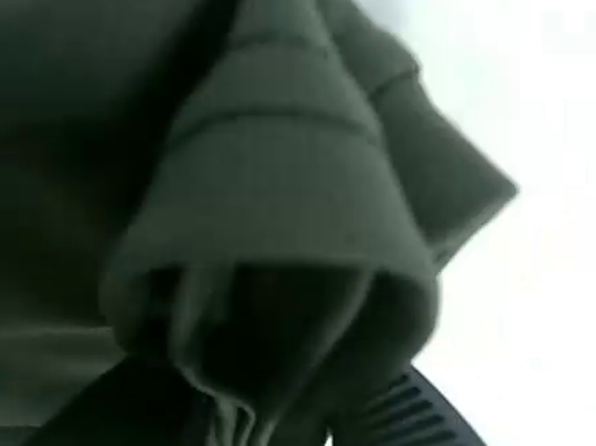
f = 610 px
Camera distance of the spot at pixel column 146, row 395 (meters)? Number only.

0.099

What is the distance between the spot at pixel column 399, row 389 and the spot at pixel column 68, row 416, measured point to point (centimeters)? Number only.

5.3

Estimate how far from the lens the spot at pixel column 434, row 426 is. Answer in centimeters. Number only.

9.4

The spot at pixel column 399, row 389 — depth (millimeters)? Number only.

104

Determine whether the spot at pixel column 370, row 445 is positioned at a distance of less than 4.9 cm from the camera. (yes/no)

no

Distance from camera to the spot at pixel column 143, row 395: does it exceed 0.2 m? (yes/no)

no

